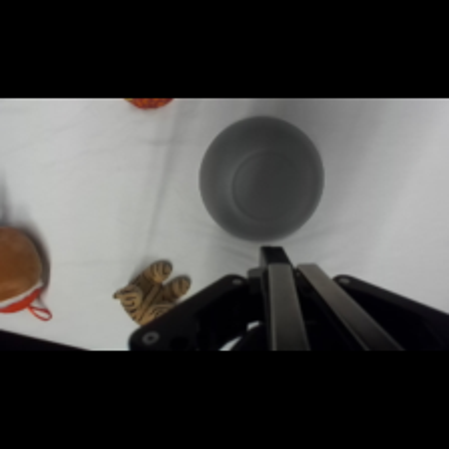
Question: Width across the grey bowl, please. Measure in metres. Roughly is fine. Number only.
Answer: 0.15

